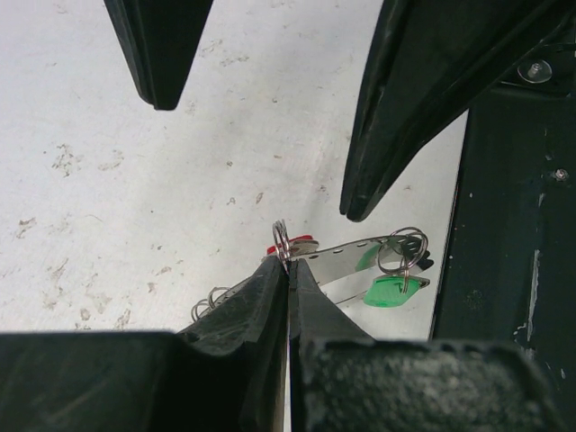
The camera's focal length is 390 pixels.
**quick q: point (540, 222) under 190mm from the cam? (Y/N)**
N

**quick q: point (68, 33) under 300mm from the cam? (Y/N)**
N

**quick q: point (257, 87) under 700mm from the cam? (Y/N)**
Y

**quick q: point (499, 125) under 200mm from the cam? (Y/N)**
N

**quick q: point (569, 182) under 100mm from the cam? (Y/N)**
N

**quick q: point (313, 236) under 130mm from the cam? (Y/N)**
N

